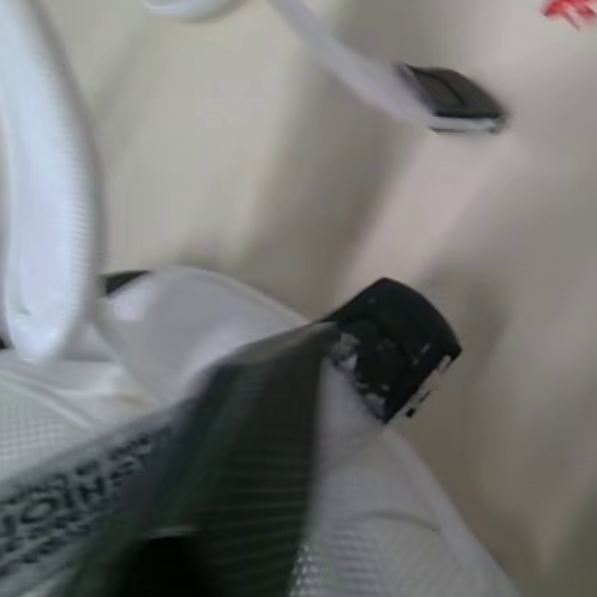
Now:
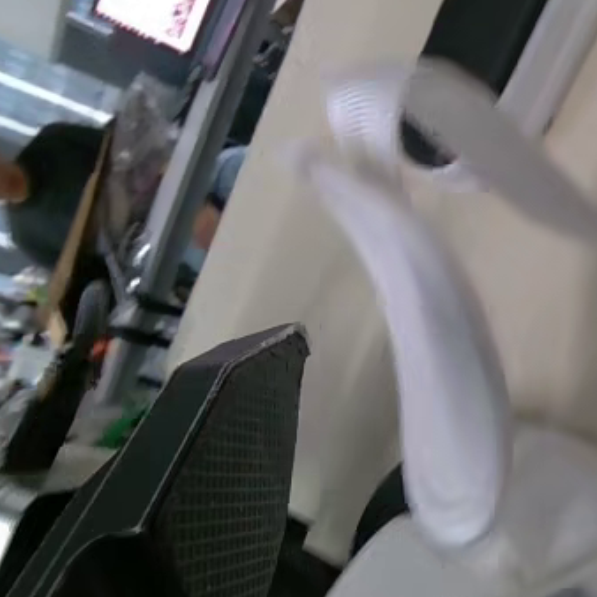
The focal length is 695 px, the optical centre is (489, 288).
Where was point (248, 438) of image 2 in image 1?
on the gripper
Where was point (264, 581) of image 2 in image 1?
on the gripper
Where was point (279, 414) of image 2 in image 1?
on the gripper
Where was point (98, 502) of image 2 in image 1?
on the gripper
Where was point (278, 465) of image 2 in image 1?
on the gripper
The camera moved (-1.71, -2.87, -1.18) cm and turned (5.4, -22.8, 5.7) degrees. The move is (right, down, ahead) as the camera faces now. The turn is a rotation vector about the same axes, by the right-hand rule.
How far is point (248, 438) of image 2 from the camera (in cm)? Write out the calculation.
Same point in image 1: it moves with the camera, so can't triangulate
Estimated depth ~ 7.8 cm
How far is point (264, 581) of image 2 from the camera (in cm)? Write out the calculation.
Same point in image 1: it moves with the camera, so can't triangulate
Estimated depth ~ 7.8 cm
